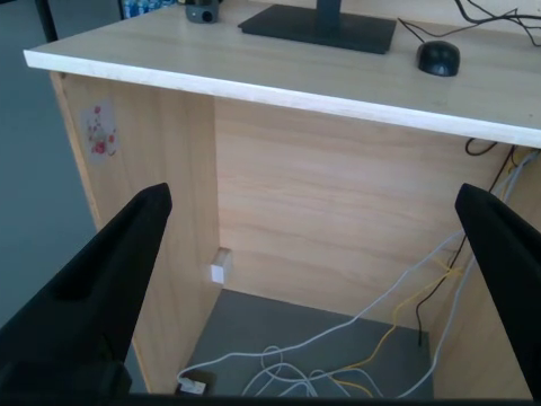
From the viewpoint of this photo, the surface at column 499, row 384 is 29 inches away.
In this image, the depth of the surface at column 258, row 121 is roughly 36 inches.
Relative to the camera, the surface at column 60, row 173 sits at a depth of 69 inches.
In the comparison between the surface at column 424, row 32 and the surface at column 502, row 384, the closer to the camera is the surface at column 424, row 32.
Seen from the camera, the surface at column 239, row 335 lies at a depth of 47 inches.
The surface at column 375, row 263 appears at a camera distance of 43 inches.
